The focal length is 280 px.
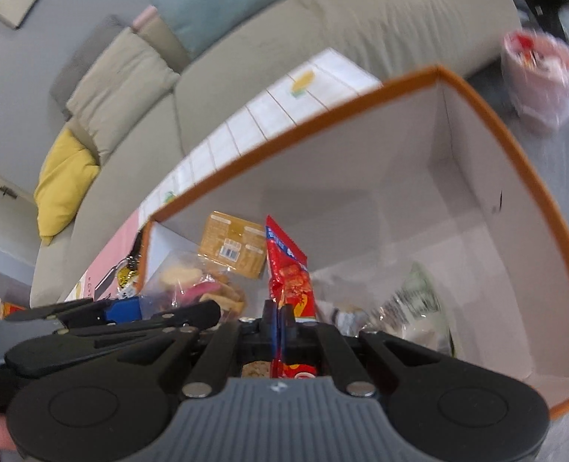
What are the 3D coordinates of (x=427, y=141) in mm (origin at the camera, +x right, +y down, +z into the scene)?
(121, -77, 206)

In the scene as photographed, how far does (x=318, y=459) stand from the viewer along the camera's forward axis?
0.034 meters

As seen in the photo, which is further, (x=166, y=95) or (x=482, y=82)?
(x=166, y=95)

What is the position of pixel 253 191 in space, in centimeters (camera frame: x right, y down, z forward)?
(-2.7, -3.4, 24.1)

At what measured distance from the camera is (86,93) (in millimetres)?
810

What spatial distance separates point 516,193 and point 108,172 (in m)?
1.025

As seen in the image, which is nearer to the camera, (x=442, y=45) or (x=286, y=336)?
(x=286, y=336)

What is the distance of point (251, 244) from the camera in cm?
22.0

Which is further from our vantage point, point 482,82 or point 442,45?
point 482,82

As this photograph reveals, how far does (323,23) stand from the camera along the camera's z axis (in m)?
0.483

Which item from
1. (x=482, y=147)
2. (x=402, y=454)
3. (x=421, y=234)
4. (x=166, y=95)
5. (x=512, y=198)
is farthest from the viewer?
(x=166, y=95)

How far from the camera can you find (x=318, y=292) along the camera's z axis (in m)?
0.261

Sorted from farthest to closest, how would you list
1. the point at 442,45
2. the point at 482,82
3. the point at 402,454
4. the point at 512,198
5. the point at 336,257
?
1. the point at 482,82
2. the point at 442,45
3. the point at 336,257
4. the point at 512,198
5. the point at 402,454

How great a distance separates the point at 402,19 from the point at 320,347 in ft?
2.167

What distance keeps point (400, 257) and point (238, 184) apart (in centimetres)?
15.5

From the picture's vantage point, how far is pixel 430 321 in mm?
150

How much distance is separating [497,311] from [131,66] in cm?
117.6

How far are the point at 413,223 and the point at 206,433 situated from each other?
24.2 centimetres

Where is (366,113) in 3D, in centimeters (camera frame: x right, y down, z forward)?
(5.9, -8.5, 18.2)

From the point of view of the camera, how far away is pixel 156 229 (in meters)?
0.260

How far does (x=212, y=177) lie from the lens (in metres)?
0.223

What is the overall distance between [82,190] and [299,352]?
1.184 meters

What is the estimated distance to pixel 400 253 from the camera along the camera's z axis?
0.234 m
